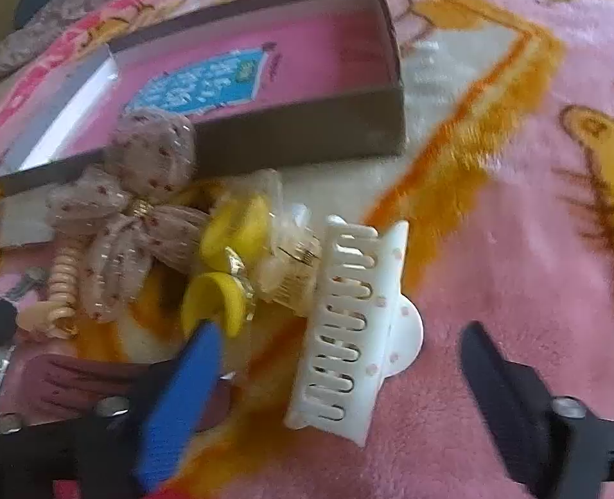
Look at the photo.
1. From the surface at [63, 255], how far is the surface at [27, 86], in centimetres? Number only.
50.6
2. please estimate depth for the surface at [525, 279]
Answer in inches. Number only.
5.5
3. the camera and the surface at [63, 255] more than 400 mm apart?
No.
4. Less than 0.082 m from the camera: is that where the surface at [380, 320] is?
No.
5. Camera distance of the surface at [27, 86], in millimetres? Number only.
483
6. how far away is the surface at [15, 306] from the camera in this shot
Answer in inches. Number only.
6.6
